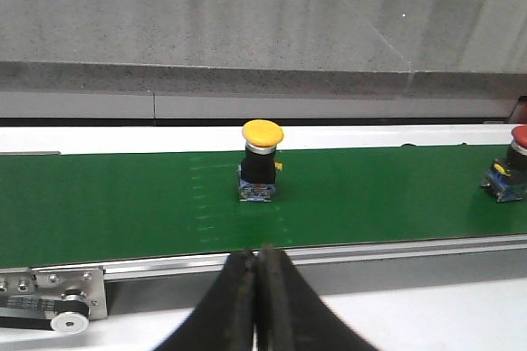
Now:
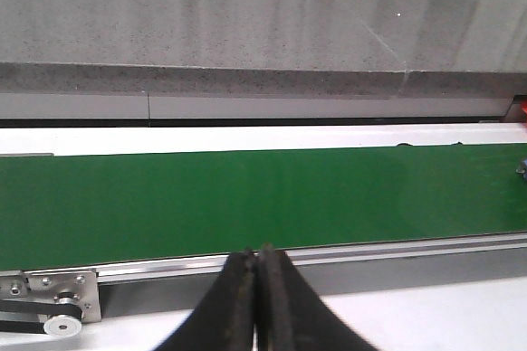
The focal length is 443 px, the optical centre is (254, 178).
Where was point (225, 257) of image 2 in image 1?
[226, 256]
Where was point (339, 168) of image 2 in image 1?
[343, 168]
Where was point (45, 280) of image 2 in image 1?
[53, 277]
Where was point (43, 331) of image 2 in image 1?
[50, 328]
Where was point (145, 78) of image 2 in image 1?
[150, 77]
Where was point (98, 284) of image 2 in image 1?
[104, 281]
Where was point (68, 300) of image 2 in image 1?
[75, 297]
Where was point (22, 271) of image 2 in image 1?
[30, 268]
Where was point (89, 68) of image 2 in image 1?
[95, 67]
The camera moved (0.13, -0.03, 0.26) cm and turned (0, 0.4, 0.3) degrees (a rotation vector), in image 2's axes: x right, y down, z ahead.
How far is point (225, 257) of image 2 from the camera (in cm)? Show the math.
Same point in image 1: (226, 256)
Lens distortion: small
Corrected for the turn = (226, 256) rotated by (0, -0.4, -0.3) degrees = (223, 256)
Parallax in x = 223 - 225 = -2 px, too small to triangulate
Depth by eye ≈ 37.9 cm
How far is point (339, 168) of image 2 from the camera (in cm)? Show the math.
Same point in image 1: (343, 168)
Lens distortion: small
Corrected for the turn = (343, 168) rotated by (0, -0.4, -0.3) degrees = (340, 168)
Parallax in x = 340 - 339 = 1 px, too small to triangulate
Depth by eye ≈ 48.9 cm
